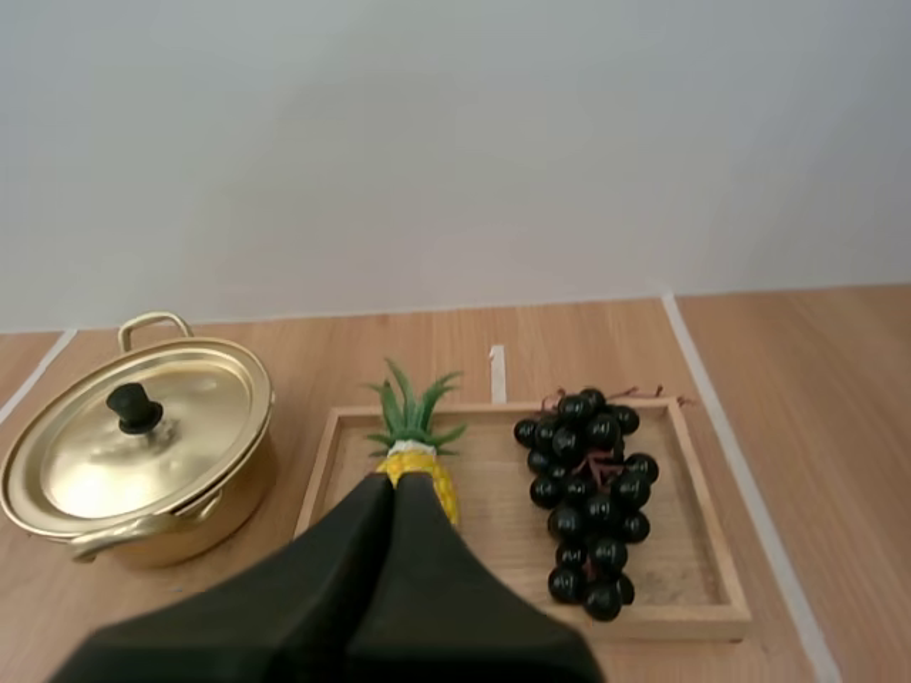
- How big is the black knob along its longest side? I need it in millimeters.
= 35
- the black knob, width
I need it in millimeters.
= 24
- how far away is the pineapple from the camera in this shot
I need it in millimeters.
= 349
